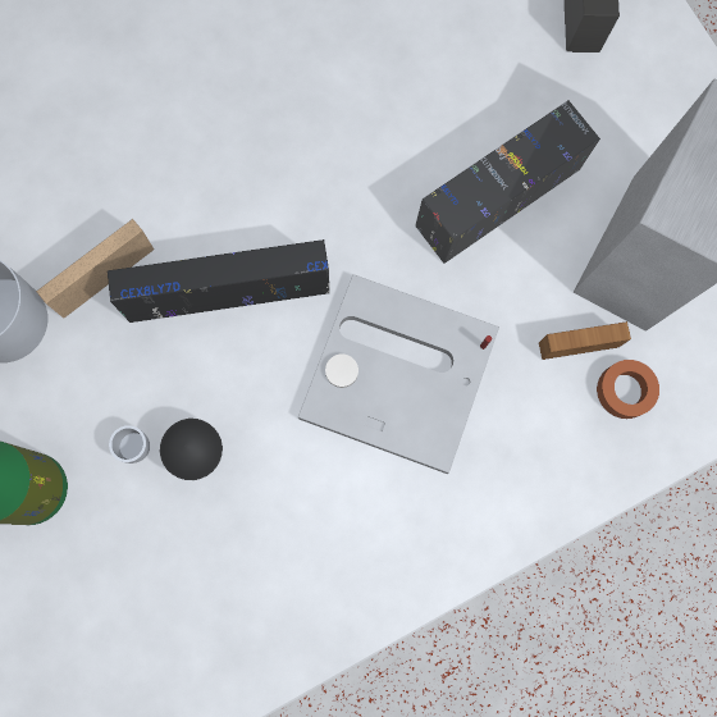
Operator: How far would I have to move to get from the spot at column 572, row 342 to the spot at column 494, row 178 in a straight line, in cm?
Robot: 17.0
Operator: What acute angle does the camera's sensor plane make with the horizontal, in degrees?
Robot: 12
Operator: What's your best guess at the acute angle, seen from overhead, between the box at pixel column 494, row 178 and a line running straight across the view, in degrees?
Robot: 36
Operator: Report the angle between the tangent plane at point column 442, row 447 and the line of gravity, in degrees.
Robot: 90
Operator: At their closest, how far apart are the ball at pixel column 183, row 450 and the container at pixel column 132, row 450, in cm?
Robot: 1.4
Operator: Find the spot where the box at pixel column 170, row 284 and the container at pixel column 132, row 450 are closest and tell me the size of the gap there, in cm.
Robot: 10.4
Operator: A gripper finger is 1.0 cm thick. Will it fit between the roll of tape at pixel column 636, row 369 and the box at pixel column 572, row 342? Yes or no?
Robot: yes
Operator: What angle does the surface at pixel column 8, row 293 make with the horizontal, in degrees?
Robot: 0
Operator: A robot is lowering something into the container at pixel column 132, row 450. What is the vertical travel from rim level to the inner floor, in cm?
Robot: 2.5
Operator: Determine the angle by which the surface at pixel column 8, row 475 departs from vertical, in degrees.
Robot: 31
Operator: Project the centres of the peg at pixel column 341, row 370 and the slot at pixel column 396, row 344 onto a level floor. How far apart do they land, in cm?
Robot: 5.9
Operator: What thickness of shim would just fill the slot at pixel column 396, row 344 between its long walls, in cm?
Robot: 2.3
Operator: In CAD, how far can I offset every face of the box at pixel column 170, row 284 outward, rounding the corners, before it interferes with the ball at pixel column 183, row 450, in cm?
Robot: 10.7
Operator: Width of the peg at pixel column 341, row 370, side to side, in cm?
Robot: 3.1
